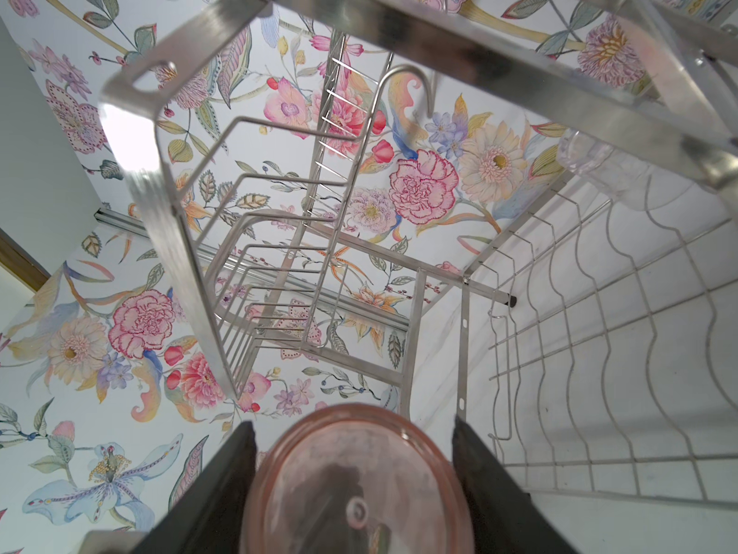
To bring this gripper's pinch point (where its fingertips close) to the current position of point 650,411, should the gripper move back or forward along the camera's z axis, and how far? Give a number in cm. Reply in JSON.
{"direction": "forward", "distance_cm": 16.8}

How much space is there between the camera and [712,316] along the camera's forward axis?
0.792ft

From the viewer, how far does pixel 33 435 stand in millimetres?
610

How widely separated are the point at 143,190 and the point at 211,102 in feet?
1.88

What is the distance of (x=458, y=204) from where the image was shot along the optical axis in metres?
0.59

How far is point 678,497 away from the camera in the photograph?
23.3cm

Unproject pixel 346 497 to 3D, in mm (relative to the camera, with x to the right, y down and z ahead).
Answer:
(-6, 54, 83)

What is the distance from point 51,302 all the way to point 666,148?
107.5cm

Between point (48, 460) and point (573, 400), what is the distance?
920 millimetres

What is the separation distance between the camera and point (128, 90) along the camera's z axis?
6.1cm

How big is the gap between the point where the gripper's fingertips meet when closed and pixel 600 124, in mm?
128

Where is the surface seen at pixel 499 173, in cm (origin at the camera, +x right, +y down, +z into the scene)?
(21.7, -16.3, 52.6)

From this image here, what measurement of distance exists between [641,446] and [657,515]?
0.04 metres

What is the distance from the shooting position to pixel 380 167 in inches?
22.44

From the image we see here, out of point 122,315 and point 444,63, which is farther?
point 122,315

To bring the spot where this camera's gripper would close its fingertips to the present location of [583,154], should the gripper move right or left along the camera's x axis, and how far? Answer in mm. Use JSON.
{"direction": "right", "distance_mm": 171}

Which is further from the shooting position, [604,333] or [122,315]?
[122,315]

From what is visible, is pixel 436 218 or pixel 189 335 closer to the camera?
pixel 436 218

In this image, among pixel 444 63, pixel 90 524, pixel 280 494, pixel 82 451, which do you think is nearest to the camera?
pixel 280 494

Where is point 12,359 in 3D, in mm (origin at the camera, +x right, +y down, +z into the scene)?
(-791, 172, 649)

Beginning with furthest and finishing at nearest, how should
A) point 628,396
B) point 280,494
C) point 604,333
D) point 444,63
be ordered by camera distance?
1. point 604,333
2. point 628,396
3. point 444,63
4. point 280,494

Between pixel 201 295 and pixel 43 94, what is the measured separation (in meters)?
0.84

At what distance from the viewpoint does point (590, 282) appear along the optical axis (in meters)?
0.35

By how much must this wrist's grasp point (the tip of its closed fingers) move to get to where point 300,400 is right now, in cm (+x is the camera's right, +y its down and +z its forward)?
(-17.3, 24.7, 70.5)

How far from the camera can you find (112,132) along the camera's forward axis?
0.216ft

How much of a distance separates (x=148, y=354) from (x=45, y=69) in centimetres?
58.8

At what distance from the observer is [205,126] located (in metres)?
0.57
